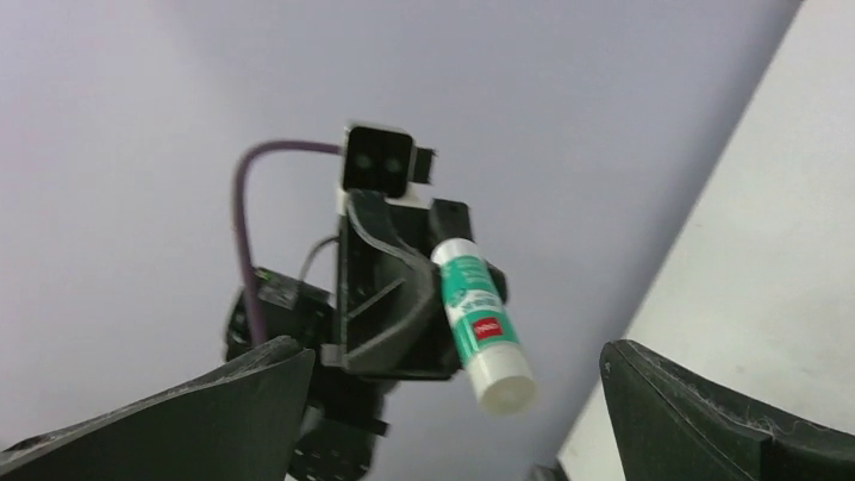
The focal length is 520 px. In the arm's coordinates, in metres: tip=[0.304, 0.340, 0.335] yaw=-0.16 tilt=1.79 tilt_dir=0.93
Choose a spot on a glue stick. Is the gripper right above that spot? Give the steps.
Glue stick: pixel (494, 360)
Spot straight below the gripper: (501, 369)
Error right in the picture ≈ 0.000 m
Error up in the picture ≈ 0.004 m
Picture right, in the arm's axes = (cos(yaw), sin(yaw)) = (cos(-0.16), sin(-0.16)) = (0.987, -0.159)
Picture up, in the arm's axes = (-sin(yaw), cos(yaw)) = (0.159, 0.987)
Move = error right · picture right + error up · picture up = 0.000 · (0.987, -0.159) + 0.004 · (0.159, 0.987) = (0.001, 0.004) m
Goal = tip + move = (0.304, 0.340) + (0.001, 0.004) = (0.305, 0.344) m
Length of the move = √(0.001² + 0.004²) = 0.004 m
Lined up (within 0.02 m)? 0.004 < 0.02, so yes
